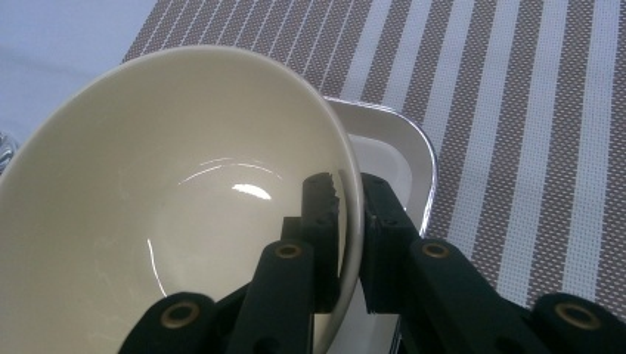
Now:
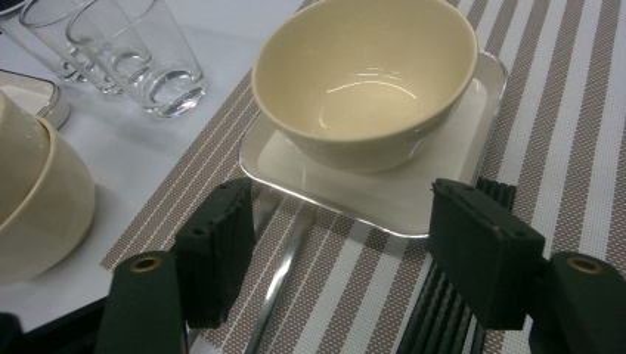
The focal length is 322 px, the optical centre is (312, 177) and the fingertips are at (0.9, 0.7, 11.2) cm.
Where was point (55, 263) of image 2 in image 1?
out of view
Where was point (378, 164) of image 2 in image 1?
out of view
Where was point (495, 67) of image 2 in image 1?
[409, 129]
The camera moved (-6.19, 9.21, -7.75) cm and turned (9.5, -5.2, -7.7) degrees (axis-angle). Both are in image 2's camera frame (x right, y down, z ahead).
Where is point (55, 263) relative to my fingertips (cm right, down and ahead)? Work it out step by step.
Match in image 1: out of view, so can't triangulate
Depth by eye: about 22.0 cm
Right of the camera: about -17.8 cm
Down from the camera: about 6.0 cm
From the fingertips = (right, down, depth) - fingertips = (-17.8, 6.0, 22.0) - (0.9, 0.7, 11.2) = (-18.7, 5.3, 10.8) cm
Between the fingers? no
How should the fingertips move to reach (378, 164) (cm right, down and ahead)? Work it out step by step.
Match in image 1: out of view, so can't triangulate
Depth by eye: about 17.5 cm
Right of the camera = (x - centre x) * depth / focal length = (378 - 312) * 17.5 / 322 = 3.6 cm
Down from the camera = (y - centre y) * depth / focal length = (164 - 177) * 17.5 / 322 = -0.7 cm
From the fingertips = (right, down, depth) - fingertips = (3.6, -0.7, 17.5) - (0.9, 0.7, 11.2) = (2.7, -1.4, 6.3) cm
Between the fingers? no
